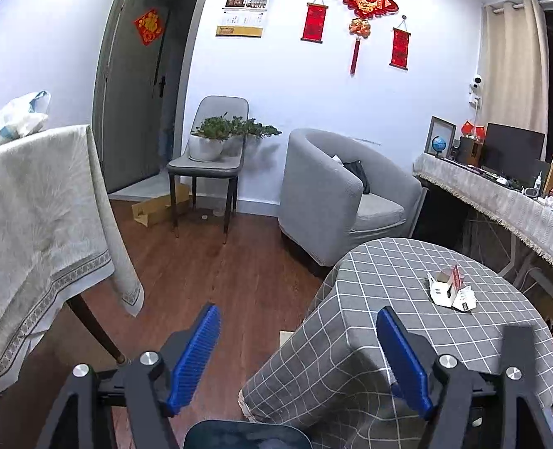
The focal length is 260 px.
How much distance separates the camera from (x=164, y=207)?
1658 millimetres

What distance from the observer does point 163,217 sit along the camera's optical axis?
1.600 metres

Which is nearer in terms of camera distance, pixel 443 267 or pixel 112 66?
pixel 443 267

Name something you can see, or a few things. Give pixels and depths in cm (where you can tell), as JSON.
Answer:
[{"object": "dark teal trash bin", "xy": [249, 448], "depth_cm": 41.6}, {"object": "checked round table", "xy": [451, 336], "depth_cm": 27.3}, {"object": "potted plant", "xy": [211, 144], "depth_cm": 135.6}, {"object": "grey armchair", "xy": [340, 198], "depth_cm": 103.5}, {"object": "cluttered long desk", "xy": [548, 215]}, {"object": "cream cloth", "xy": [28, 223]}]

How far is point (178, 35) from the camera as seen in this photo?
2049 millimetres

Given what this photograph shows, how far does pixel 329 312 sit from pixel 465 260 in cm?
42.6

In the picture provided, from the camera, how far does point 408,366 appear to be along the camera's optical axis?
7.4 centimetres

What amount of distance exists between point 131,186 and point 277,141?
1.485 metres

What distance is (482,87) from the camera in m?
1.329

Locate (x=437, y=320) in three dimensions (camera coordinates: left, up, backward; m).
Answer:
(-0.237, -0.141, -0.304)

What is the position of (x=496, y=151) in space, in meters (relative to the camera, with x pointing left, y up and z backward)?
(-1.548, 0.564, -1.266)

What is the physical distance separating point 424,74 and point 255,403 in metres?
2.118

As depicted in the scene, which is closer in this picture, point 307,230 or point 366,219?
point 366,219

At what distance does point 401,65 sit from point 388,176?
34.42 inches

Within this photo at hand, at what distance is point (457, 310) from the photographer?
325 millimetres

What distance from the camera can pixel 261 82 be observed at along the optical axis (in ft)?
5.001

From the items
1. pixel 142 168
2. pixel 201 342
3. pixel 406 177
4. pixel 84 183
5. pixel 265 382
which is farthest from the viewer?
pixel 142 168

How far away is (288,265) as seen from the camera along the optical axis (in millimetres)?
1336
